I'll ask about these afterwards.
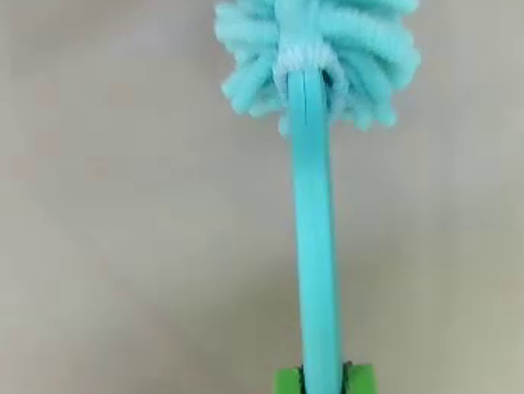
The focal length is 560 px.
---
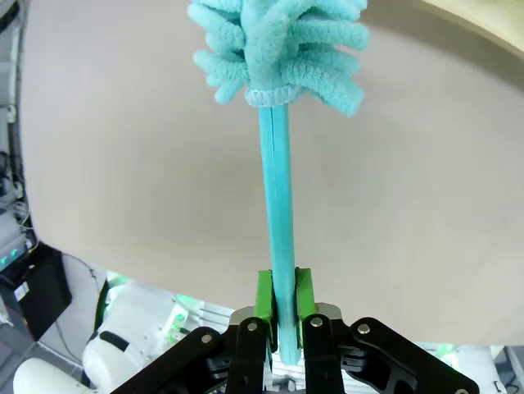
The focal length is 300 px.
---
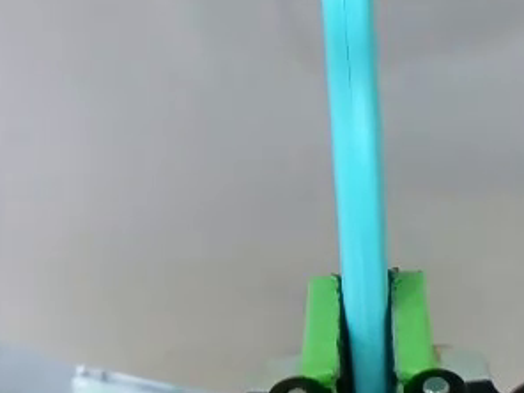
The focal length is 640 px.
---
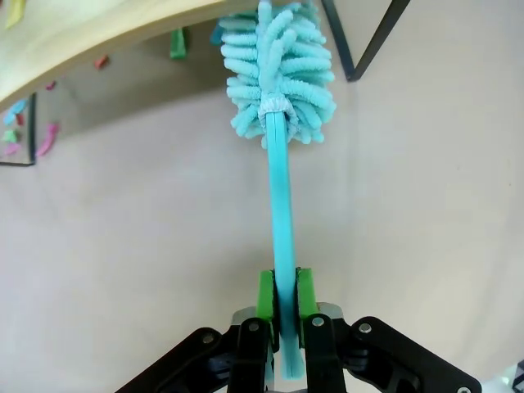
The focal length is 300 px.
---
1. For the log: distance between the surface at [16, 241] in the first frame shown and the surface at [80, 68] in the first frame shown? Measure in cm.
About 13 cm apart.
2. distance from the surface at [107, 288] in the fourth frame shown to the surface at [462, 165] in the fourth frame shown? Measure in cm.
I'd say 41 cm.
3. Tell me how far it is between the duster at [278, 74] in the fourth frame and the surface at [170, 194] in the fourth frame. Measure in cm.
Estimated: 19 cm.
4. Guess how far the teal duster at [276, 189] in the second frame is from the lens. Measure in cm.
I'd say 12 cm.
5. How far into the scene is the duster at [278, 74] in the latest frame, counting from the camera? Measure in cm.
The camera is 13 cm from the duster at [278, 74] in the latest frame.
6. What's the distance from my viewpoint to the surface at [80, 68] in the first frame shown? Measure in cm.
Its depth is about 35 cm.
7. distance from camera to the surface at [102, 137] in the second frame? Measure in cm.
I'd say 35 cm.
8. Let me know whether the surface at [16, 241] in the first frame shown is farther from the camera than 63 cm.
No
